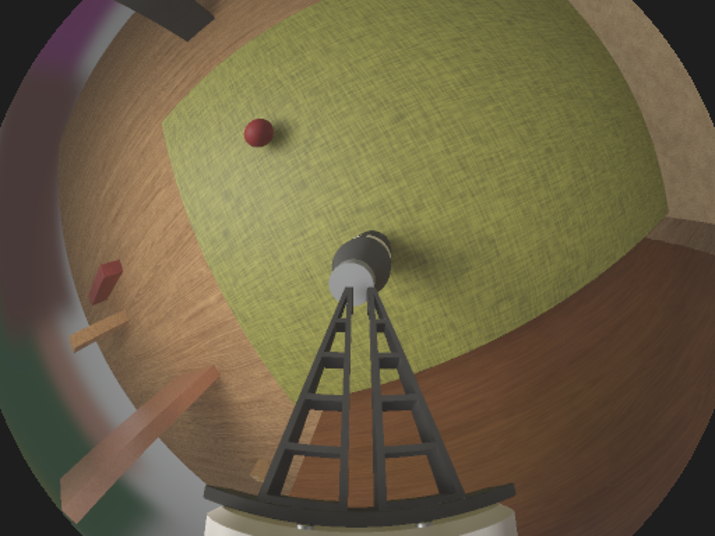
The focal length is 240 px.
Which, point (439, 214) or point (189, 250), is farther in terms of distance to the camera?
point (189, 250)

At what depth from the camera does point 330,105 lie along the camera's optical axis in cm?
27.5

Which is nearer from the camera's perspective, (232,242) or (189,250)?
(232,242)

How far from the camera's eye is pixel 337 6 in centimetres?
22.5

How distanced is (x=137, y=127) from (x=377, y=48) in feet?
7.276

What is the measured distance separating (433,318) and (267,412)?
5.552 ft

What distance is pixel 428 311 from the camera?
1.045 feet

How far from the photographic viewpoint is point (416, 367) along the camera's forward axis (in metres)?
0.341

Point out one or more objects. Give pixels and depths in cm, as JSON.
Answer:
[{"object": "ball", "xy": [259, 133], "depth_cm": 25.9}, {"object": "bottle", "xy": [359, 271], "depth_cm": 15.4}]

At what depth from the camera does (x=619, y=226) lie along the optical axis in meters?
0.233

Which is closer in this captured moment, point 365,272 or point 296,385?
point 365,272

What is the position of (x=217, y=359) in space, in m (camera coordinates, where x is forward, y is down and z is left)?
(1.408, 0.649, 0.996)

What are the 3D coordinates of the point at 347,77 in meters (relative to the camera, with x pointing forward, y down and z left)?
(0.261, -0.268, 0.015)

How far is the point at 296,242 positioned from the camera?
12.77 inches

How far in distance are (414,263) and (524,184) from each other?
7.68 inches

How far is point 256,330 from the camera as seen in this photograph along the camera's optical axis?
0.369 metres

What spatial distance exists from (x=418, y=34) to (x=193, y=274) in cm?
159.9

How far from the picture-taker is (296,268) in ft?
1.092
